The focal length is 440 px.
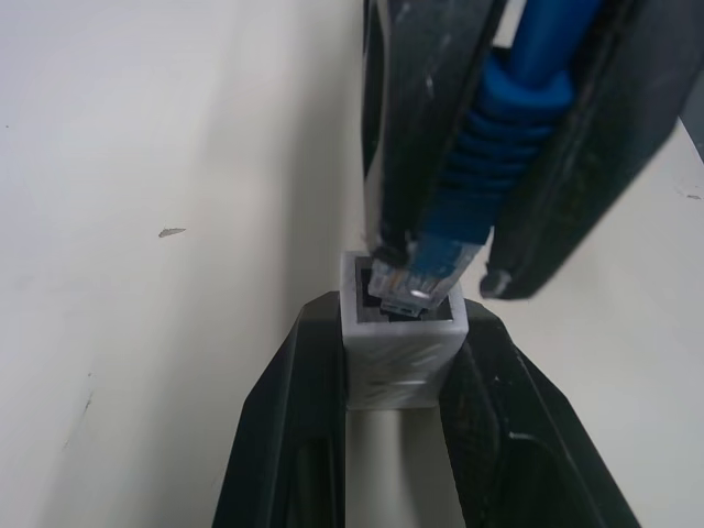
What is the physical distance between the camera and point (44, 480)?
0.09 m

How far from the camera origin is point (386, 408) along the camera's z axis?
0.302ft

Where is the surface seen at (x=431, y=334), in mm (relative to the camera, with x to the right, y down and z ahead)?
(13, 11, 69)

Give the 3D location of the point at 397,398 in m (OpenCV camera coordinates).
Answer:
(0.009, 0.027, 0.087)

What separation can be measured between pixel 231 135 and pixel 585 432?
0.14 metres

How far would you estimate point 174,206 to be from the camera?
13.2cm

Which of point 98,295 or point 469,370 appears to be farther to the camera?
point 98,295

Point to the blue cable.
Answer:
(484, 154)

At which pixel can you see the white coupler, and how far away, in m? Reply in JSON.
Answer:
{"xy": [403, 341], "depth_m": 0.071}

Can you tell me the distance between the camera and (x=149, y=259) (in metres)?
0.12

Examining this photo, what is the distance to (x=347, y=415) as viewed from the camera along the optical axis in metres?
0.09

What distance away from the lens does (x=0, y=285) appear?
116mm

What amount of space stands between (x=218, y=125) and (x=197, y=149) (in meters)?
0.01

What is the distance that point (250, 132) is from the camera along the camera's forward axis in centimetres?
15.3

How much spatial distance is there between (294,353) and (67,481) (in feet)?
0.22

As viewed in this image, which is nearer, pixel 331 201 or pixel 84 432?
pixel 84 432

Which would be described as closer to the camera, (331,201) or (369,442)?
(369,442)

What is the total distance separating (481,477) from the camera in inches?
2.49
